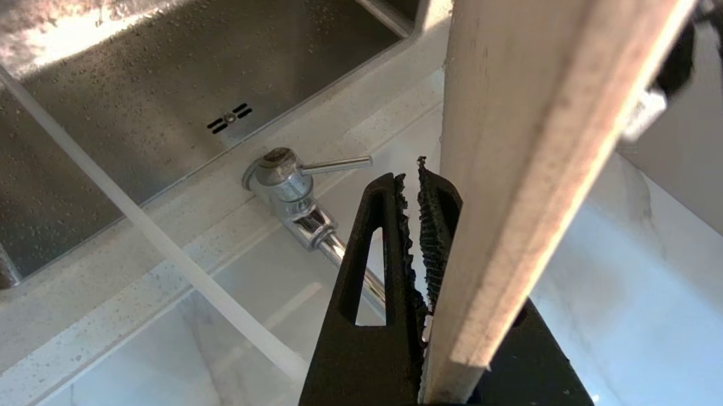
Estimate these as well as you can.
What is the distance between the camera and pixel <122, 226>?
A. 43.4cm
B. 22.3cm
A

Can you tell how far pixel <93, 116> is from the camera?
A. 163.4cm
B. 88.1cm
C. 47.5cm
C

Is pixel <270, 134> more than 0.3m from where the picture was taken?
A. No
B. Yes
B

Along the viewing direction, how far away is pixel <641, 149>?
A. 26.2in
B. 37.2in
A

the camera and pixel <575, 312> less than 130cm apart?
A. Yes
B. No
A

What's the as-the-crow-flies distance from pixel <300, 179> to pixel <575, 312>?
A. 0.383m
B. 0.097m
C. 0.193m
A

